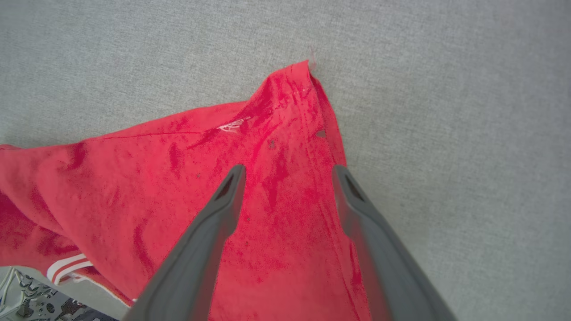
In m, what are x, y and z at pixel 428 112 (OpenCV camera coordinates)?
(0.116, -0.037, 0.171)

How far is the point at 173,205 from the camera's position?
0.587 ft

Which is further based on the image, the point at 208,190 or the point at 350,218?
the point at 208,190

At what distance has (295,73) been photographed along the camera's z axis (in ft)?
0.532

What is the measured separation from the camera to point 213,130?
177 millimetres

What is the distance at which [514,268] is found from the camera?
17.0 cm

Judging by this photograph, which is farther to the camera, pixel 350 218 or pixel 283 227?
pixel 283 227

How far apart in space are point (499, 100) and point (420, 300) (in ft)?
0.655

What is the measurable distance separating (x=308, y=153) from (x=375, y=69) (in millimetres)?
87

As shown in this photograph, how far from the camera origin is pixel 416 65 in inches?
6.74

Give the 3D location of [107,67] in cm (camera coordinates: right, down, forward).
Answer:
(-16.1, -8.3, 19.2)

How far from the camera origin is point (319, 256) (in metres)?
0.167

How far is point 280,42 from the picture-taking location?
17.9 cm

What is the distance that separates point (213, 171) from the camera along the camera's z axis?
179 mm

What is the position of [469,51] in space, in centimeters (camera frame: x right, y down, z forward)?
(15.1, -8.7, 16.9)

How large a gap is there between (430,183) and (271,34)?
0.178 meters

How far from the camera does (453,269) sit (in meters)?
0.174

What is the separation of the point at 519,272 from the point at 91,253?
1.181ft

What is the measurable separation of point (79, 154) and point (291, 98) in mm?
189

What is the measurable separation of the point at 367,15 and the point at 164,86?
181 millimetres
